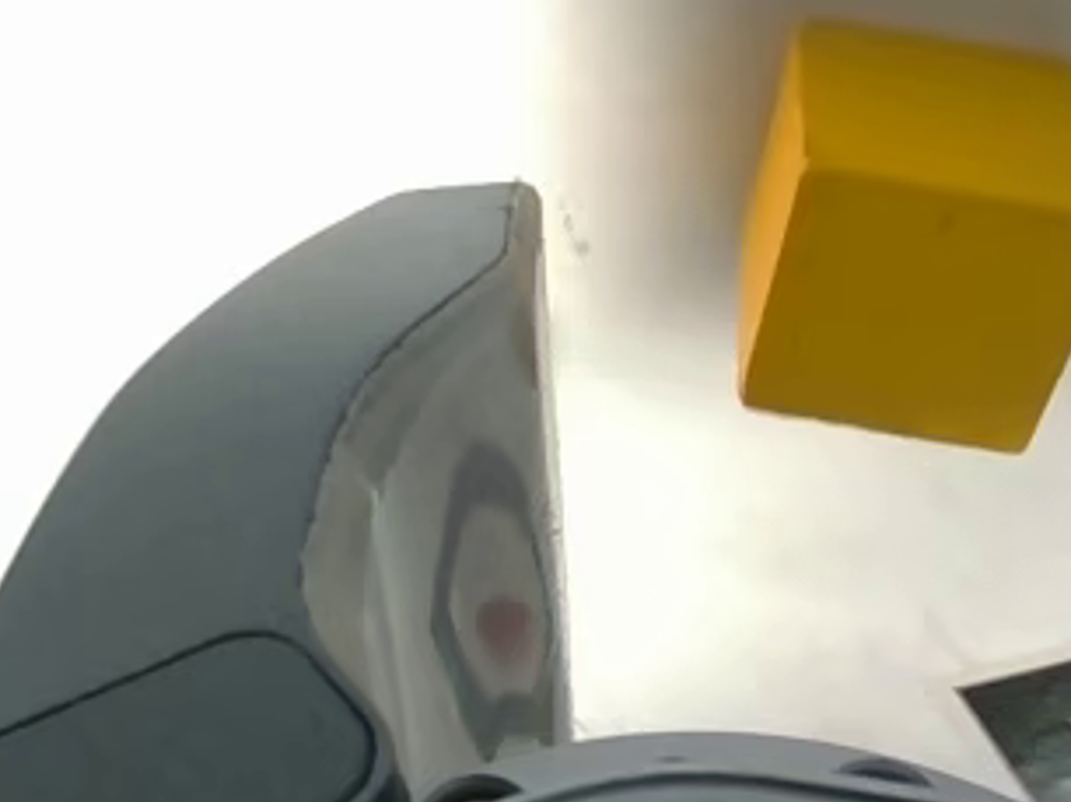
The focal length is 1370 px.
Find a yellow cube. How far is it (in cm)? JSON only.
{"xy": [939, 208], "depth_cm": 16.4}
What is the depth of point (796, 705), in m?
0.292
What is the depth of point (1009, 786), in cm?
30.0
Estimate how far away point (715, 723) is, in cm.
30.0
